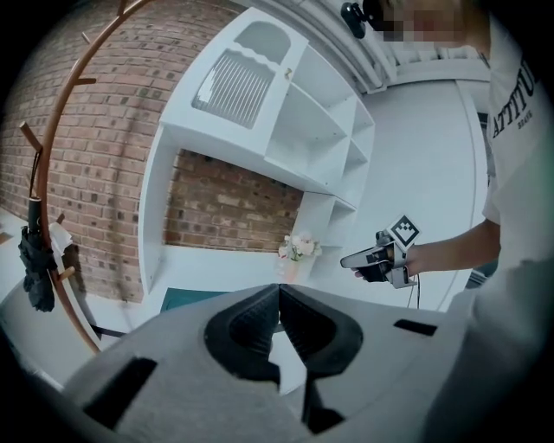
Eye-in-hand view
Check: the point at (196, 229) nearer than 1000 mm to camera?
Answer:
yep
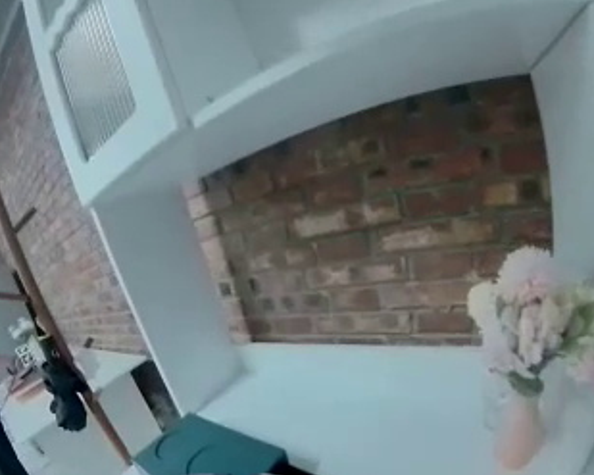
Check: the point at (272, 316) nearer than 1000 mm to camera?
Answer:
yep
